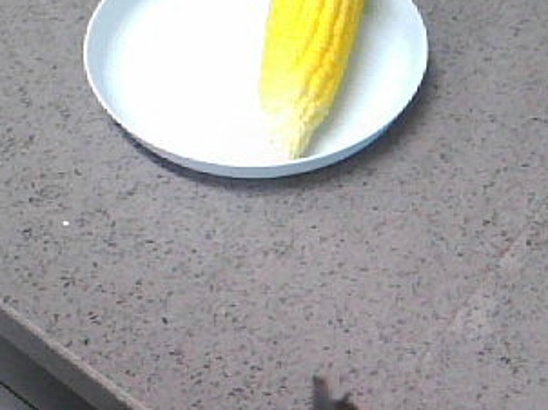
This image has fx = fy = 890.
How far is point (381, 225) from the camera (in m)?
0.43
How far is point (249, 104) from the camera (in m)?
0.48
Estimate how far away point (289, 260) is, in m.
0.42
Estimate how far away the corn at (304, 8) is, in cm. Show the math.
Real size: about 4.6 cm
Opposite edges: (272, 2), (359, 19)
Apparent size = sqrt((359 - 272)^2 + (19 - 2)^2) = 89 px
Depth = focal length * real size / apparent size = 890 * 4.6 / 89 = 46.0 cm
